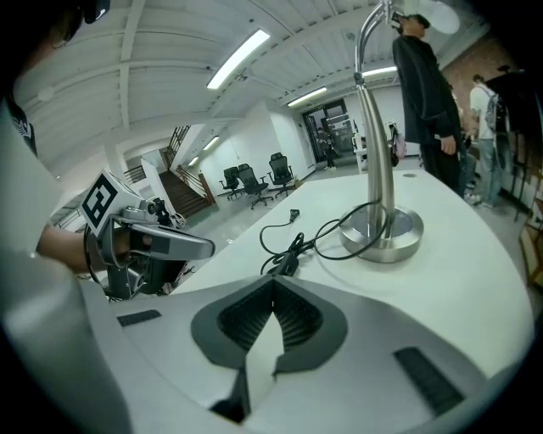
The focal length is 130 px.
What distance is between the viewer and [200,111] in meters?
2.38

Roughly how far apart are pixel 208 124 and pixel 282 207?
3926mm

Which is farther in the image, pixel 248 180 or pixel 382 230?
pixel 248 180

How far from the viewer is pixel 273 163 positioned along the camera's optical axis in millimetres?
3260

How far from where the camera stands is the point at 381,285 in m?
0.12

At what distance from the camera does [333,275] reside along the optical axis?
0.534ft

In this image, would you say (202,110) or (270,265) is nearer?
(270,265)

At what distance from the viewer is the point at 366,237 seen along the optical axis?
0.16m

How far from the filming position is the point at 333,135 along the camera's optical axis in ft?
13.15

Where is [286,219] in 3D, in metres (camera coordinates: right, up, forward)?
(0.039, -0.012, 0.378)

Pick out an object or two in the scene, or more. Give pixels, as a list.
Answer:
- cord (288,259)

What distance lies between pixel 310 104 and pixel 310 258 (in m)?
5.36

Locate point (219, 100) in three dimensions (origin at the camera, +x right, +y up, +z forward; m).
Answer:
(-1.242, 2.636, 2.215)

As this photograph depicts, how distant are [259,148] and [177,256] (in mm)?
4101

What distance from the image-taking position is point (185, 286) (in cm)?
23.2

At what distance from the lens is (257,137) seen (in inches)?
137.32

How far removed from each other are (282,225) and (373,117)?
0.993 ft

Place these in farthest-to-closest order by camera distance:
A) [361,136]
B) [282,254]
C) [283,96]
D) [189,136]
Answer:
[189,136]
[283,96]
[361,136]
[282,254]
